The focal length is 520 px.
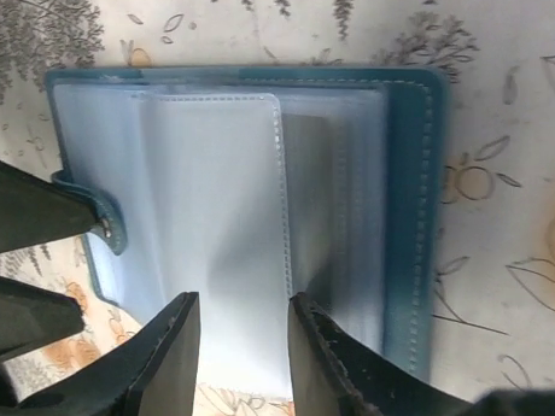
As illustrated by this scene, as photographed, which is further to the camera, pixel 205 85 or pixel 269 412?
pixel 269 412

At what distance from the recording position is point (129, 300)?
21.8cm

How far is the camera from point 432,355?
144 millimetres

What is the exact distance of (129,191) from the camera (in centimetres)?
18.6

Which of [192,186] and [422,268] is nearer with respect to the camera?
[422,268]

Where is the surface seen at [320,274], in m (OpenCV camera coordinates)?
(0.012, 0.019, 0.148)

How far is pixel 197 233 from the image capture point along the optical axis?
0.549 ft

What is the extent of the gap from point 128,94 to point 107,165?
33 millimetres

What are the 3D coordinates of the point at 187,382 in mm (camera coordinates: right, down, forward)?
(-21, 41, 118)

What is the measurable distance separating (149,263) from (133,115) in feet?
0.18

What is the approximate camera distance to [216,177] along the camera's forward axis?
6.13 inches

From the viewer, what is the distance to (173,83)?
0.17m

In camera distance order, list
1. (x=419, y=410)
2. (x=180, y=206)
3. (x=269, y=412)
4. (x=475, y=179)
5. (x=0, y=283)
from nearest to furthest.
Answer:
1. (x=419, y=410)
2. (x=475, y=179)
3. (x=0, y=283)
4. (x=180, y=206)
5. (x=269, y=412)

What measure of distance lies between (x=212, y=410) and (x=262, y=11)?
15.9 cm

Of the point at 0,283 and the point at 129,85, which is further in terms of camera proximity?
the point at 129,85

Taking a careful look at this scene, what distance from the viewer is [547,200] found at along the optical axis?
0.12 m

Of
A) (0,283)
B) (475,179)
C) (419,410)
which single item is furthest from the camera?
(0,283)

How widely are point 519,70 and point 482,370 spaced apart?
0.07 meters

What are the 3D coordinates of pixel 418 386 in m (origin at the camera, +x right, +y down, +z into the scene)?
(0.022, 0.028, 0.080)

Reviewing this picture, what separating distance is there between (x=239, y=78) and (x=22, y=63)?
0.12 m

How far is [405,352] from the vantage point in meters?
0.15

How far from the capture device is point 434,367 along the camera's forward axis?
5.68 inches

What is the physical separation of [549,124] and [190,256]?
0.361 feet
